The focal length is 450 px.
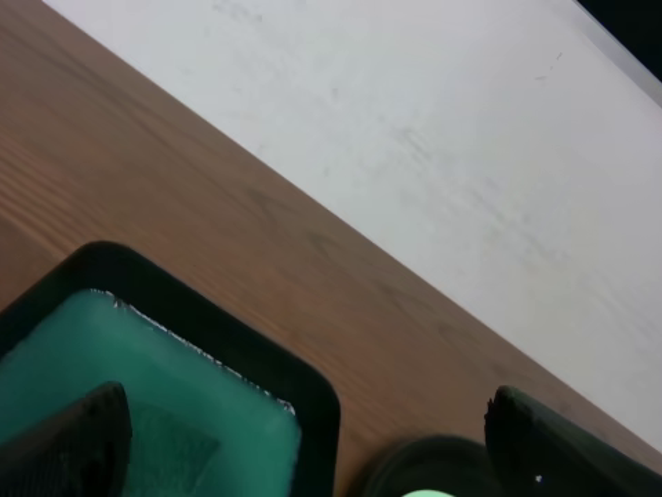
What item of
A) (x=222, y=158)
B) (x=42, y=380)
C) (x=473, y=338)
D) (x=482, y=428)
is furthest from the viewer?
(x=473, y=338)

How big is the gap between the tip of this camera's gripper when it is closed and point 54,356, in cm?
20.1

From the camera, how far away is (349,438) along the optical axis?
0.337 meters

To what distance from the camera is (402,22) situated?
49.9 centimetres

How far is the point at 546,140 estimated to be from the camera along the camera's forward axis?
552mm

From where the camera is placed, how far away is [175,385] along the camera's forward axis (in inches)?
10.63

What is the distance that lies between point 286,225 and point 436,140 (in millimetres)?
217

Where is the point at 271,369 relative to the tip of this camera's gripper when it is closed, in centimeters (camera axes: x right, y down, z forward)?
(-3.6, 4.9, 21.0)

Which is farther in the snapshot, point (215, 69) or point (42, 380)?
point (215, 69)

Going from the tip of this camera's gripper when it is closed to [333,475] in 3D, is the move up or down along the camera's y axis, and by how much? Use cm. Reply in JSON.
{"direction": "down", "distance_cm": 9.8}

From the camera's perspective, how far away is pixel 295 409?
318mm

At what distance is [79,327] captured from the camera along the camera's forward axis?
253 millimetres

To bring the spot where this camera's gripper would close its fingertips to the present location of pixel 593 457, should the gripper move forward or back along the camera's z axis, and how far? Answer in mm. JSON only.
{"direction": "back", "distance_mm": 29}

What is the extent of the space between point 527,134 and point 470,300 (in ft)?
0.806

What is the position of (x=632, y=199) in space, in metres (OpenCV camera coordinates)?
(0.380, -0.062, 0.580)

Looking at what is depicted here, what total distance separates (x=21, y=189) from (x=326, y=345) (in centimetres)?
26.5

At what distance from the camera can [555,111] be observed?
53.5 cm

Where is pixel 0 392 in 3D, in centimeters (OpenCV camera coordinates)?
(-15.8, 6.9, 20.4)

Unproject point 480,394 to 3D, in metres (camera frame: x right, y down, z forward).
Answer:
(0.171, 0.167, 0.522)

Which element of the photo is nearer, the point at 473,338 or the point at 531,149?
the point at 531,149

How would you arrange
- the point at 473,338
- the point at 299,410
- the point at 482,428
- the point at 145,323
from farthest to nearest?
the point at 473,338 → the point at 482,428 → the point at 299,410 → the point at 145,323

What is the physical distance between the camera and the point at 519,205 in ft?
1.942

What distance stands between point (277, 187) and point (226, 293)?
0.234 meters

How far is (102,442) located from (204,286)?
0.275m

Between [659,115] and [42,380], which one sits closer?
[42,380]

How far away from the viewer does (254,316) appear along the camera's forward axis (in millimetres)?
363

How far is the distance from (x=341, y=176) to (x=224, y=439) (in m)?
0.393
